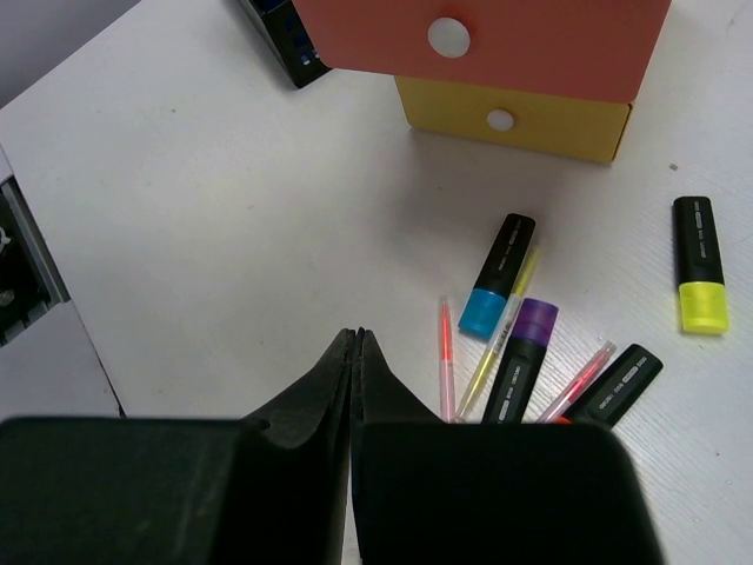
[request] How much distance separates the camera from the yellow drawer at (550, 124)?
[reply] About 36.2 cm.
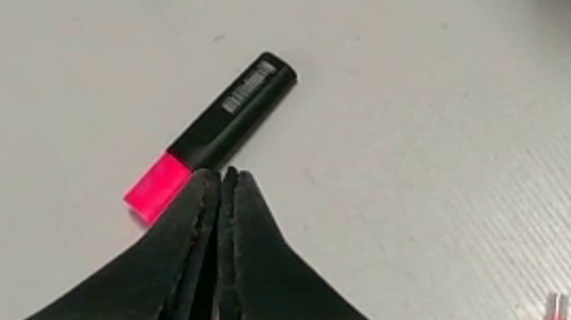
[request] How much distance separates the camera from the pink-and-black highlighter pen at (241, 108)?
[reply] About 41.0 cm.
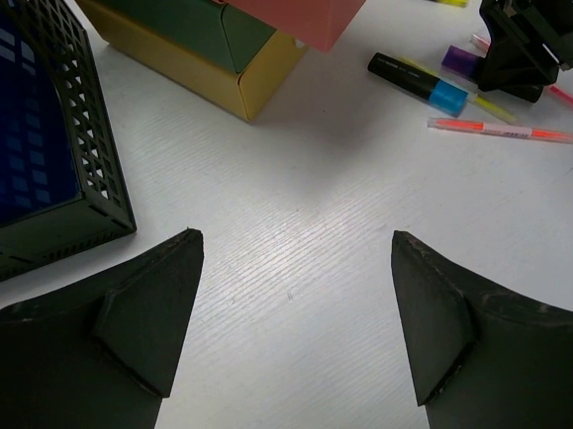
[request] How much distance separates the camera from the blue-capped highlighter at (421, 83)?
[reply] About 39.6 cm.
